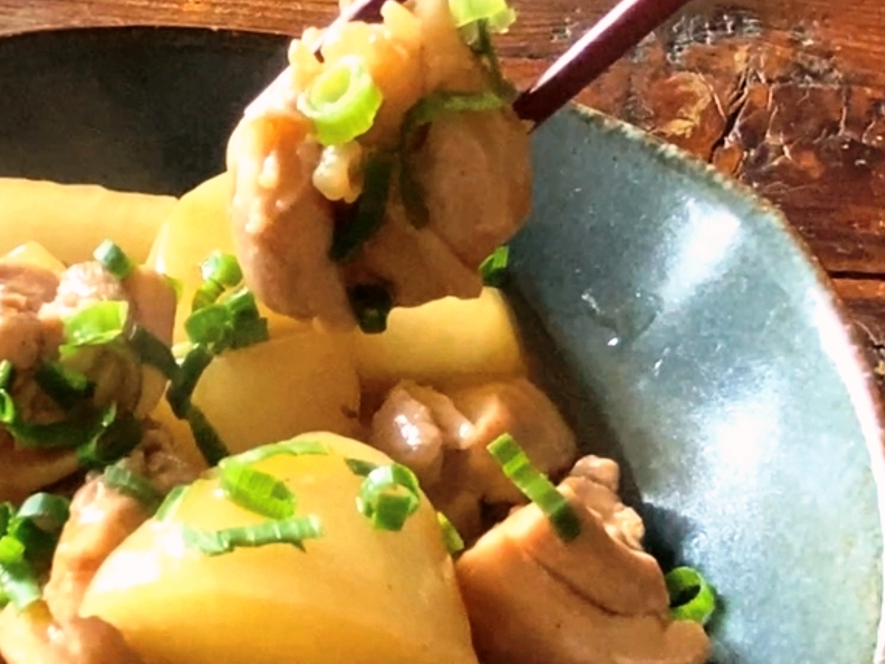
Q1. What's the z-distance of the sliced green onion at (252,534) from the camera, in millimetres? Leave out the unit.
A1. 276

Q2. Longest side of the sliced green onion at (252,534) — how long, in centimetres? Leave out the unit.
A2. 1.6

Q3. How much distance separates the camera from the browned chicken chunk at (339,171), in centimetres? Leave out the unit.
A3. 28.0

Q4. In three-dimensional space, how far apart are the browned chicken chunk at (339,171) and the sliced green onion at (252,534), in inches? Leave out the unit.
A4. 1.8

